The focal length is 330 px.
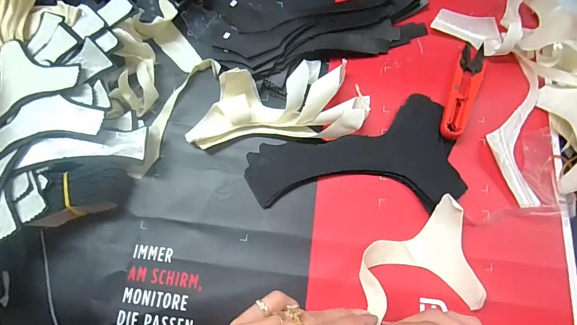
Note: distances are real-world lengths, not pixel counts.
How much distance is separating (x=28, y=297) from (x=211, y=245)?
16.5cm

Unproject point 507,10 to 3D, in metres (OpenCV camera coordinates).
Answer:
(0.232, -0.161, 0.349)

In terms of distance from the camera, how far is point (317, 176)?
31.3cm

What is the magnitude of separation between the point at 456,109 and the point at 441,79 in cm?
3.7

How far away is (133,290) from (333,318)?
0.186 metres

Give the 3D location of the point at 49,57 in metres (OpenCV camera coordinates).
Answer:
(-0.224, -0.098, 0.309)

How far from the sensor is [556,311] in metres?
0.282

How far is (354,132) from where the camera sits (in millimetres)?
323

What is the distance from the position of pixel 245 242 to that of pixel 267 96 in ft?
0.482

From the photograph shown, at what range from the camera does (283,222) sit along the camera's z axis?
308 mm

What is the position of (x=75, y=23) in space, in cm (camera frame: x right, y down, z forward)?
(-20.2, -13.2, 31.3)

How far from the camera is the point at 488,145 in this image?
0.319 metres

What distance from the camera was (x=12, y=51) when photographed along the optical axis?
1.051ft

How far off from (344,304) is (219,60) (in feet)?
0.855

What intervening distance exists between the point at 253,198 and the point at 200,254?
0.226ft

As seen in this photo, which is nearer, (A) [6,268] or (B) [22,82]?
(A) [6,268]

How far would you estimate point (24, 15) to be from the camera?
32.8 cm

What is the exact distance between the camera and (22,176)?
0.922ft

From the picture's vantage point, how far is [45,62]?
1.011 ft
